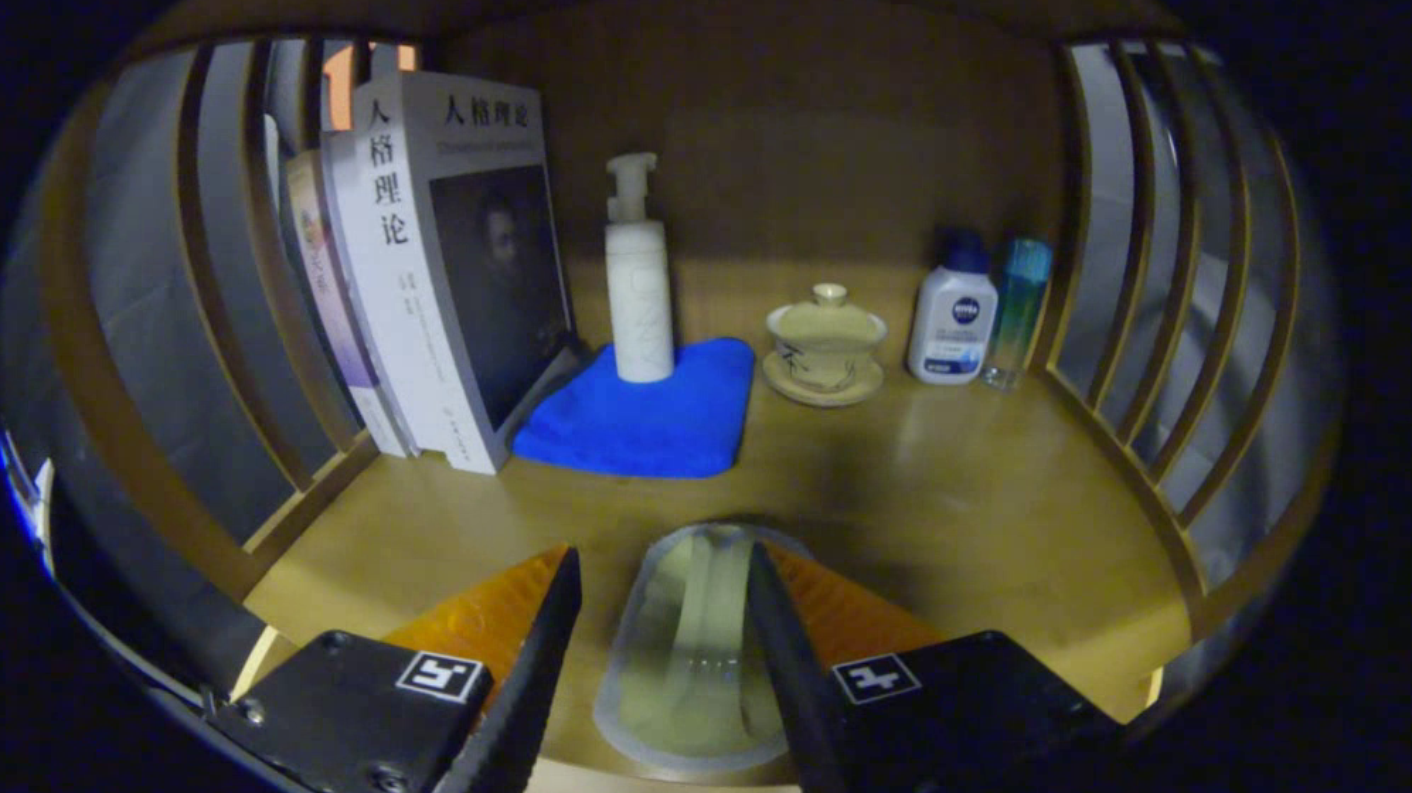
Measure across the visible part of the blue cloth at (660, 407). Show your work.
True span ≈ 12.4 cm
Edges: (537, 407), (745, 407)
Span in pixels = 745 − 537 = 208 px
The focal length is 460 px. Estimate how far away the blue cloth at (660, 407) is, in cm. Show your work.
Distance = focal length × true span ÷ span in pixels = 460 × 12.4 ÷ 208 = 27.4 cm
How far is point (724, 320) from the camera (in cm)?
35.1
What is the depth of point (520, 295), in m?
0.289
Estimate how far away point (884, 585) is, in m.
0.159
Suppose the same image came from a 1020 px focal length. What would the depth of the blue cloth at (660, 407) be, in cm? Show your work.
Distance = focal length × true span ÷ span in pixels = 1020 × 12.4 ÷ 208 = 60.8 cm
